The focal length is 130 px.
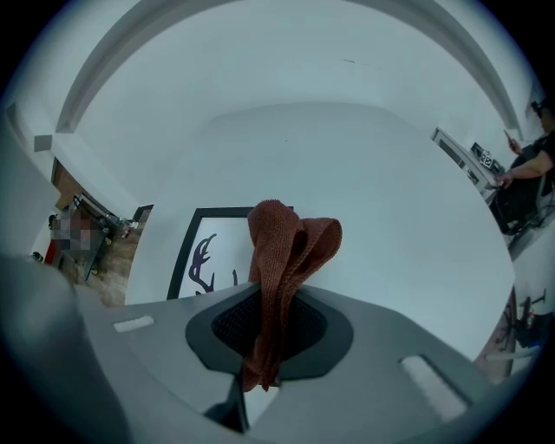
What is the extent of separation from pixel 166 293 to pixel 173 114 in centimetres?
90.6

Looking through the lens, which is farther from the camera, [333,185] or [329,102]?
[329,102]

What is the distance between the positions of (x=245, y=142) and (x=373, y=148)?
0.32m

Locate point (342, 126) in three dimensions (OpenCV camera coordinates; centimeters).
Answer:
(19.3, -27.5, 31.7)

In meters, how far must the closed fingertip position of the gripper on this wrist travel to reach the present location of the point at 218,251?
0.08

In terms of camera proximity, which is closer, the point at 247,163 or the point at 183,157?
the point at 247,163

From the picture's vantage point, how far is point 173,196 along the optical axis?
23.3 cm

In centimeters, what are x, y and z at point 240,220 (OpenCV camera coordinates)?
(-4.9, 0.2, 17.4)

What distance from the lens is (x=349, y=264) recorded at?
13.1 centimetres

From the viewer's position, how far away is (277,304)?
0.08m

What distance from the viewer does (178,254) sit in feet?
0.52

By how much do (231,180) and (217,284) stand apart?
17.3 centimetres

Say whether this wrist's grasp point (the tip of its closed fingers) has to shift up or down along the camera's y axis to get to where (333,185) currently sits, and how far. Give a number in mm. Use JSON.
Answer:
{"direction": "up", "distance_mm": 107}

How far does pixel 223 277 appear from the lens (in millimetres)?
137

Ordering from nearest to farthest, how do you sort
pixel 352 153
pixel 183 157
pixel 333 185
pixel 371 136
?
1. pixel 333 185
2. pixel 352 153
3. pixel 371 136
4. pixel 183 157

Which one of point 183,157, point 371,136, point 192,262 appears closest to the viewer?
point 192,262

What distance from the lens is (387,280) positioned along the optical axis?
11.4 centimetres

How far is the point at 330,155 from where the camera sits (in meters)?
0.24

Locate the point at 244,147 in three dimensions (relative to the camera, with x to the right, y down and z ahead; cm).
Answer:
(-8.0, -17.3, 29.1)

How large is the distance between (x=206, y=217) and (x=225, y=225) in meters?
0.04

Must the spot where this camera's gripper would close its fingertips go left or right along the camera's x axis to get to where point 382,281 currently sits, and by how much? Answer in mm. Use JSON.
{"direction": "right", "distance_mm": 125}

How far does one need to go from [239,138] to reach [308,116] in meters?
0.25

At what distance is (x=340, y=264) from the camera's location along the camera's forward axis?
0.13 metres

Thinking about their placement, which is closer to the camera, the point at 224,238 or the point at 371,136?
the point at 224,238

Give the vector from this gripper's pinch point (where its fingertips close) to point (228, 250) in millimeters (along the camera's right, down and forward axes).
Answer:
(-53, -14, 48)

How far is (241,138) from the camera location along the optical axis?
327 millimetres

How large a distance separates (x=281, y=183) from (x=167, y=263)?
214 mm
